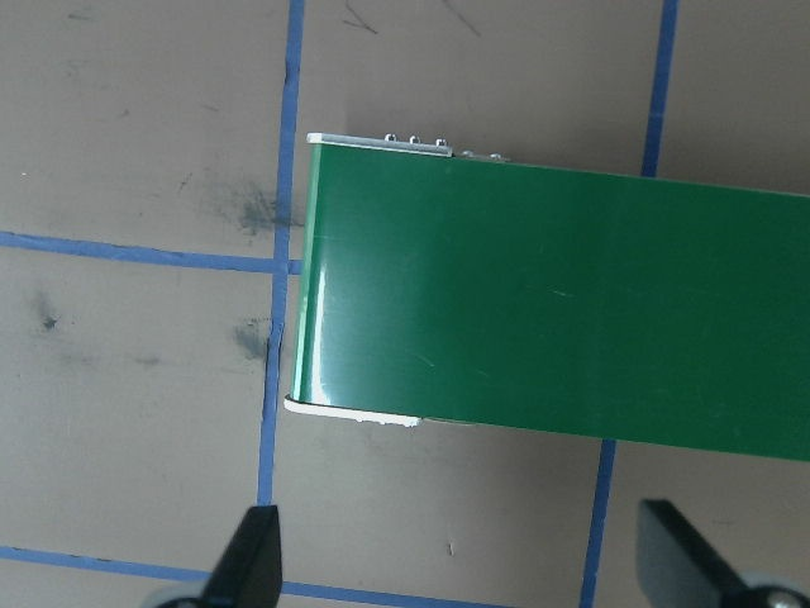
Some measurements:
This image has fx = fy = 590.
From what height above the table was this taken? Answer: ~40.1cm
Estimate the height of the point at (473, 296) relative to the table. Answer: ~7.0cm
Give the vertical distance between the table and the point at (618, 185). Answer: ~7.0cm
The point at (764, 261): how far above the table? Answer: ~6.9cm
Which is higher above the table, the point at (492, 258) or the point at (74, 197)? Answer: the point at (492, 258)
